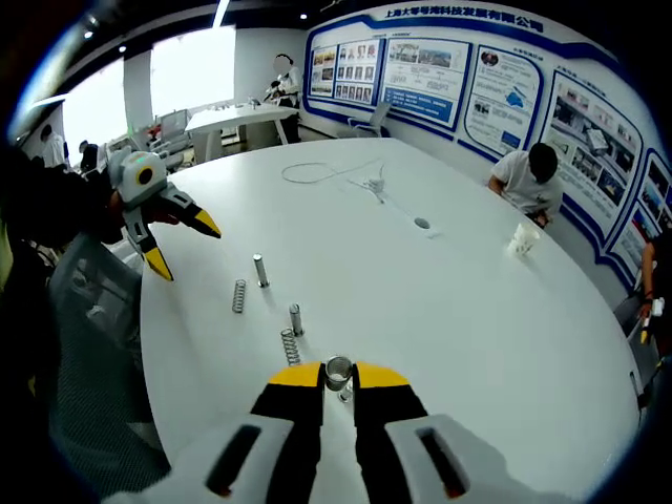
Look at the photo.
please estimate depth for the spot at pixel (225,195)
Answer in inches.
about 20.0 inches

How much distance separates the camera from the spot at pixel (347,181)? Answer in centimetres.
about 60.5 centimetres

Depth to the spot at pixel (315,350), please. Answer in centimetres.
about 25.9 centimetres

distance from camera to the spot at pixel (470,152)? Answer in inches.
about 67.4 inches

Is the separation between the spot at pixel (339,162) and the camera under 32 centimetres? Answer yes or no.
no

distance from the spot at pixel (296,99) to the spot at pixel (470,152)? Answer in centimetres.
about 211.7 centimetres

